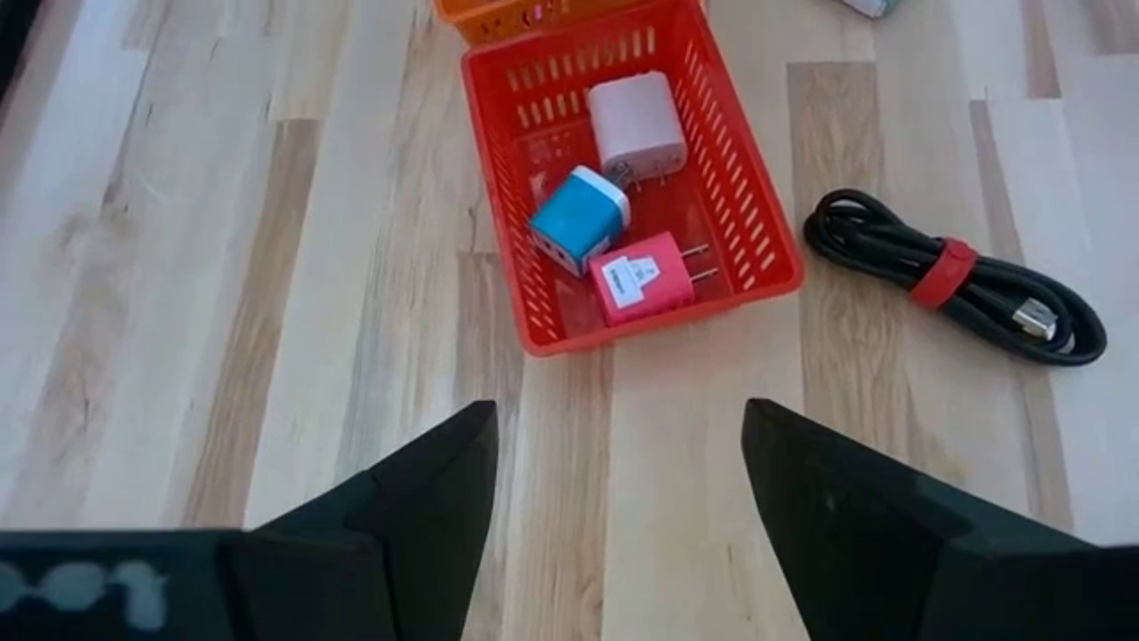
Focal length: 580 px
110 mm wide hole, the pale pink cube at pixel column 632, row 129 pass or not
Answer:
Yep
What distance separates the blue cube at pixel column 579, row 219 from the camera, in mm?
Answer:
272 mm
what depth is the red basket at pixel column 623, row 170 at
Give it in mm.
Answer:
287 mm
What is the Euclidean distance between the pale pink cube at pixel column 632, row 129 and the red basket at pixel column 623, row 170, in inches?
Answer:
0.8 in
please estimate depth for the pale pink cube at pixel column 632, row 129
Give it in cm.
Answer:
28.6 cm
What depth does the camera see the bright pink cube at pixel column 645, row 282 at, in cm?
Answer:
25.8 cm
